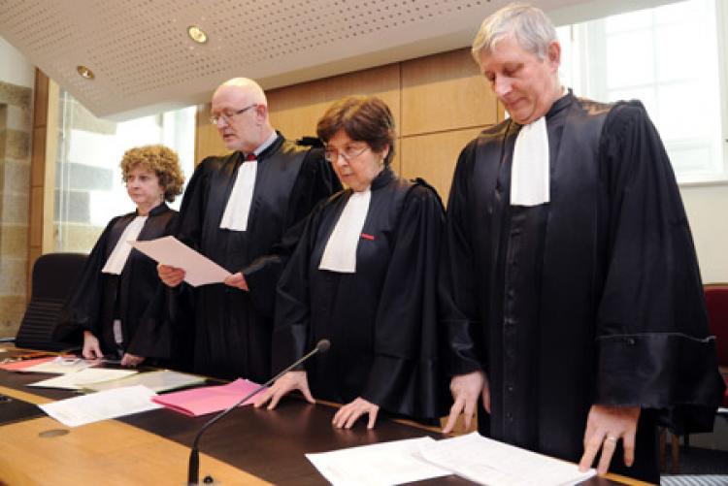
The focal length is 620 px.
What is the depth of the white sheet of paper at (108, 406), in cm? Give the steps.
Edge pixels: (50, 417), (156, 393)
Real size ≈ 32.5 cm
Size in the image = √((156 - 50)² + (417 - 393)²) = 109 px
Depth = focal length · real size / size in the image = 620 · 32.5 / 109 = 184.9 cm
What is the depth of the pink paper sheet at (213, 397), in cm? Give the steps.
Edge pixels: (158, 404), (260, 384)
Real size ≈ 32.1 cm
Size in the image = √((260 - 158)² + (404 - 384)²) = 104 px
Depth = focal length · real size / size in the image = 620 · 32.1 / 104 = 191.4 cm
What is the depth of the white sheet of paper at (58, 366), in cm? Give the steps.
Edge pixels: (20, 370), (97, 363)
Real size ≈ 32.1 cm
Size in the image = √((97 - 20)² + (370 - 363)²) = 77 px
Depth = focal length · real size / size in the image = 620 · 32.1 / 77 = 258.5 cm
